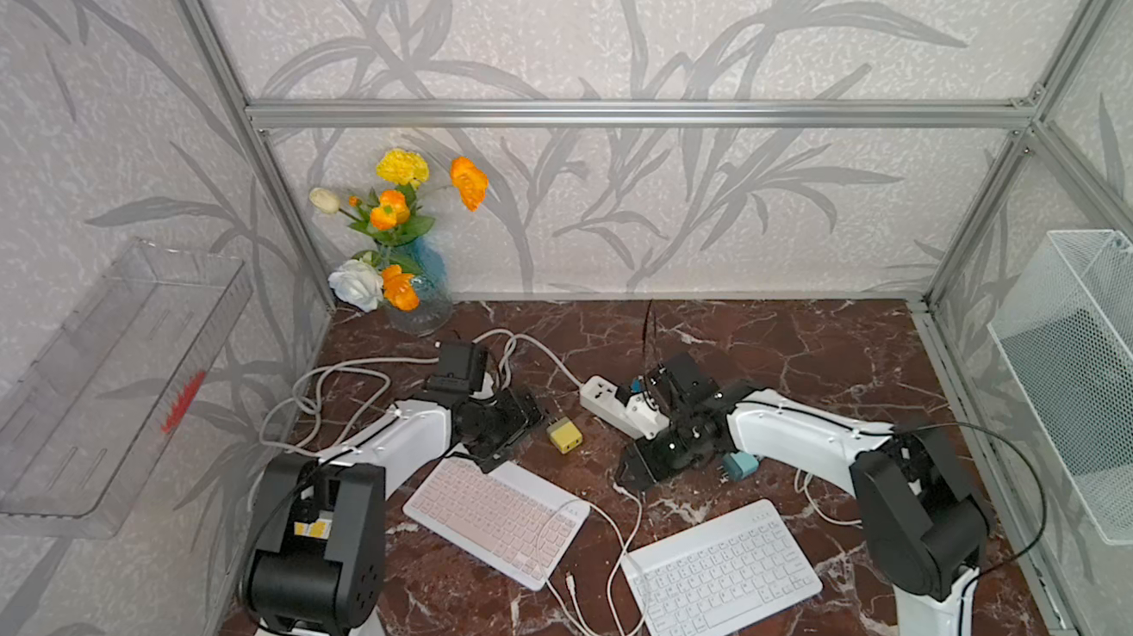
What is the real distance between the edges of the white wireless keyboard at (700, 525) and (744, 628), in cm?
14.7
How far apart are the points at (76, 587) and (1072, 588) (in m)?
1.277
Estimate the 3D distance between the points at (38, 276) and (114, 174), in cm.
16.3
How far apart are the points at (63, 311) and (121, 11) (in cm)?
36.3
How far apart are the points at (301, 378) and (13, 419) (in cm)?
51.0
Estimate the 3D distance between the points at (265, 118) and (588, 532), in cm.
78.6
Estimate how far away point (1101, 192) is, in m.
0.844
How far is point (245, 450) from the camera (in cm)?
100.4
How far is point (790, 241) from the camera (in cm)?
118.8
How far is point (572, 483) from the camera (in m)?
0.985
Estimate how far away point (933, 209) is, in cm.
113.1
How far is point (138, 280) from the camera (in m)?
0.778
